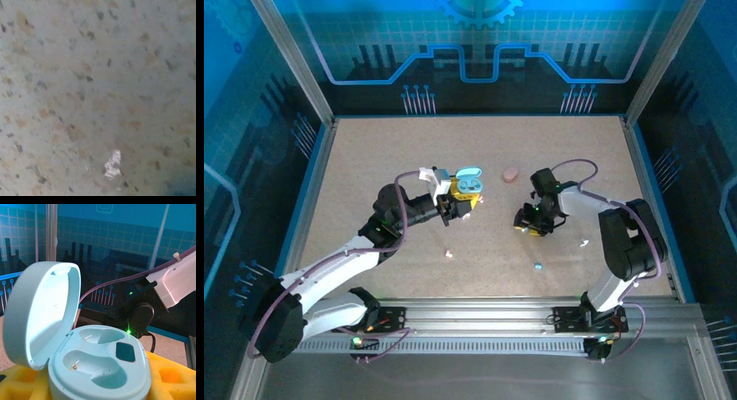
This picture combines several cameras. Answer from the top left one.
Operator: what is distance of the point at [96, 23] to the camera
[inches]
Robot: Roughly 3.2 in.
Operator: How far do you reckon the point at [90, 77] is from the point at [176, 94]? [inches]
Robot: Just about 0.8 in.
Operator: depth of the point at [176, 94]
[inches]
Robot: It's 3.1 in away.
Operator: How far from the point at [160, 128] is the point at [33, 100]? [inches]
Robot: Looks like 1.4 in.
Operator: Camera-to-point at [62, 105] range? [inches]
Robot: I'd say 3.7 in.
